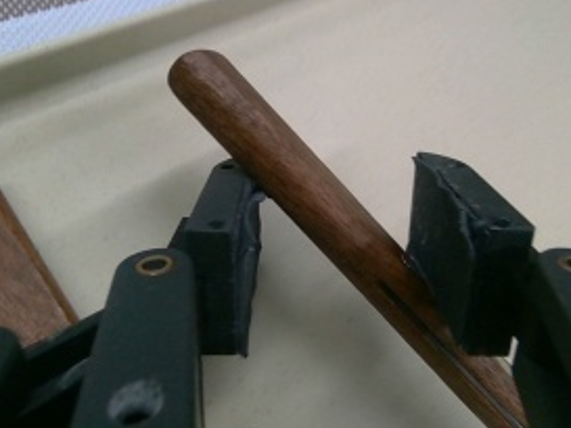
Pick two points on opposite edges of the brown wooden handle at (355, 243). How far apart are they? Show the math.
Actual size ≈ 1.2 cm
Endpoints: (335, 263), (378, 223)
Size in pixels = √((378 - 335)² + (263 - 223)²) = 59 px
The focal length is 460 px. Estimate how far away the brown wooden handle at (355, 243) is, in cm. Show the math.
Depth = focal length · actual size / size in pixels = 460 · 1.2 / 59 = 9.4 cm
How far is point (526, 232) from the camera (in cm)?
7.0
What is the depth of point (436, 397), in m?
0.111
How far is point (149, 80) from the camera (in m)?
0.127
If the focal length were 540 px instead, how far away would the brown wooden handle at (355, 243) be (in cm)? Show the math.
Depth = focal length · actual size / size in pixels = 540 · 1.2 / 59 = 11.0 cm
